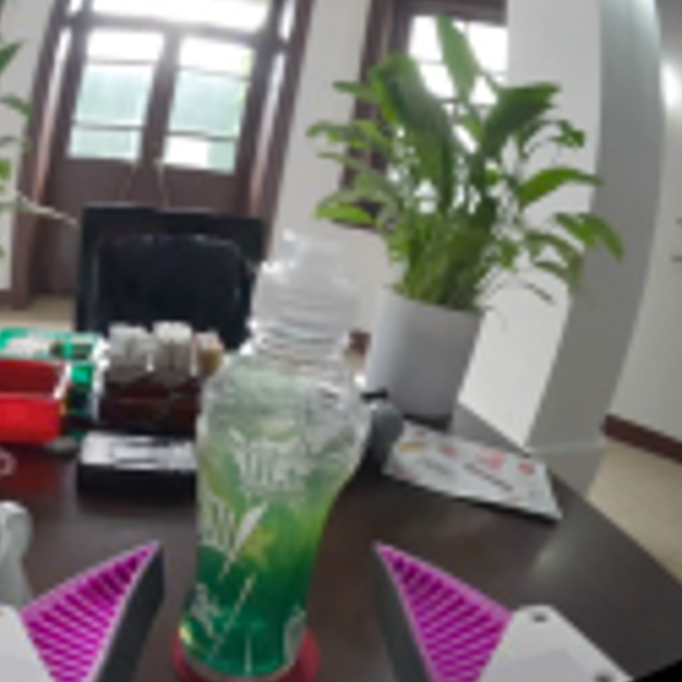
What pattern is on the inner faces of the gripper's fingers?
They have a pattern of parallel magenta and dark stripes.
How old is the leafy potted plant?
Can't tell from the photo.
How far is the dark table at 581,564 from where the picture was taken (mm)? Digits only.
380
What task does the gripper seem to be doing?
It seems to be reaching to grasp a bottle or set it down.
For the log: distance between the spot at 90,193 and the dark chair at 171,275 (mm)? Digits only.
2875
